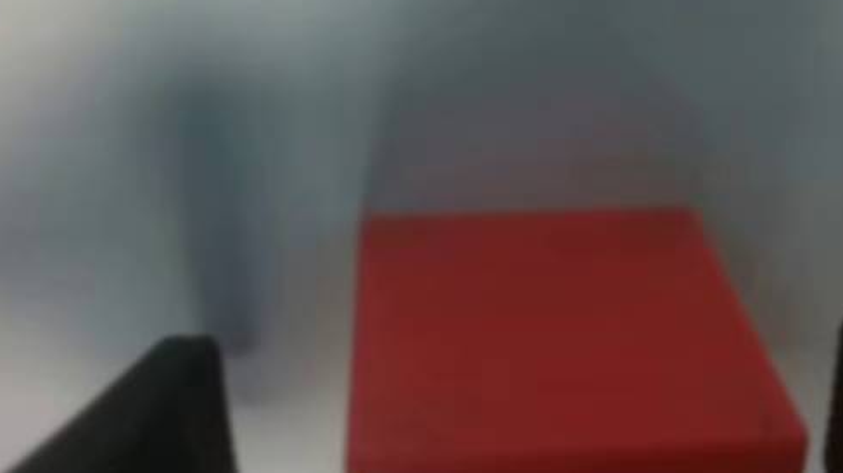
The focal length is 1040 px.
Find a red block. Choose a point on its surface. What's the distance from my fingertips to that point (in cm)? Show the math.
Where the fingertips would meet: pixel (518, 383), depth ≈ 12.0 cm
Red block: pixel (564, 368), depth ≈ 10.4 cm
Forward = object depth − fingertip depth = 10.4 − 12.0 = -1.6 cm
Right of the fingertips ≈ 0.4 cm
Down from the fingertips ≈ -0.6 cm
Total distance = √(forward² + right² + down²) = √((-1.6)² + 0.4² + (-0.6)²) = 1.8 cm
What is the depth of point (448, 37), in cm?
12.3
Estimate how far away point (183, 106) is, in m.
0.123
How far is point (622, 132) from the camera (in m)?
0.129
